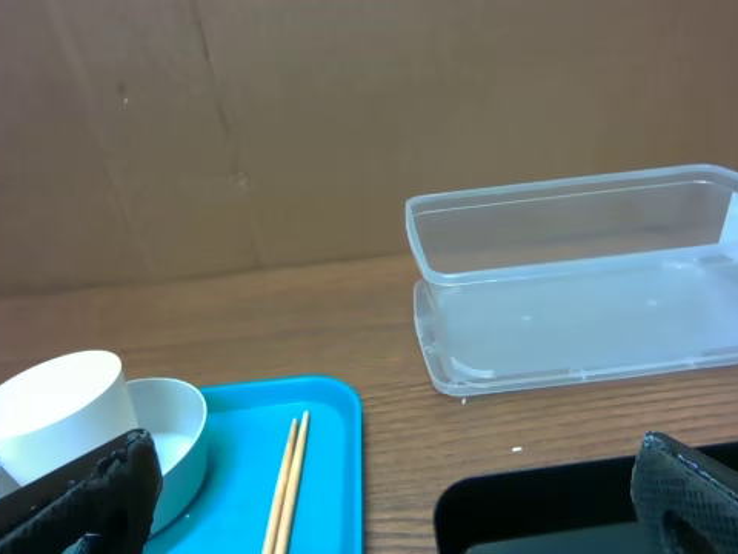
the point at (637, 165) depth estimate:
23.2 inches
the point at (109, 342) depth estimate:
21.1 inches
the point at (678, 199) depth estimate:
19.4 inches
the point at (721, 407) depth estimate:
13.3 inches
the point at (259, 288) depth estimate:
23.9 inches
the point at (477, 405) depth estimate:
14.7 inches
